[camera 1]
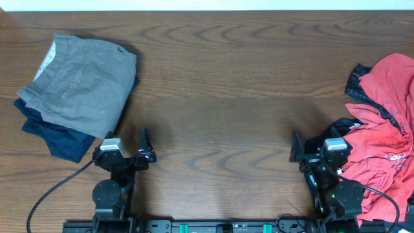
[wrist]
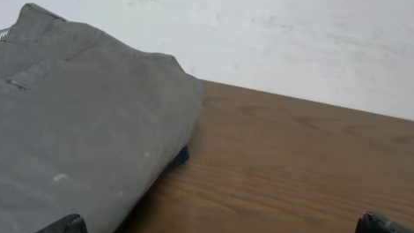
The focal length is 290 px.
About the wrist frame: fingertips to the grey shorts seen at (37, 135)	18.4 cm
